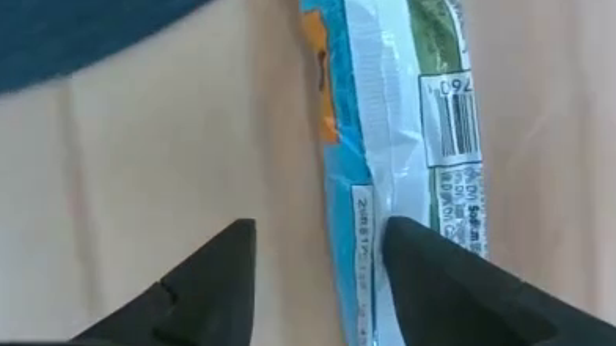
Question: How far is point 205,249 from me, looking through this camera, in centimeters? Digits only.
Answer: 8.8

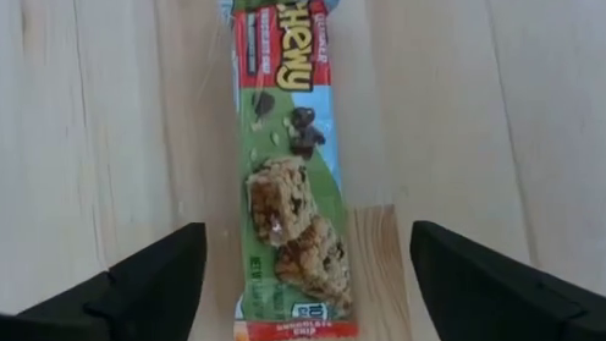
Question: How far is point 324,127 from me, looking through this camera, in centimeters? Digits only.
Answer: 12.8

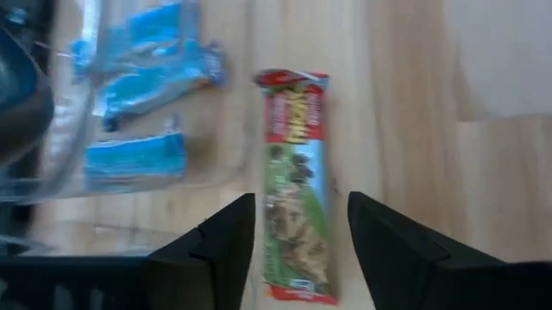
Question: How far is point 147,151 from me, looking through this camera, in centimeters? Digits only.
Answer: 18.1

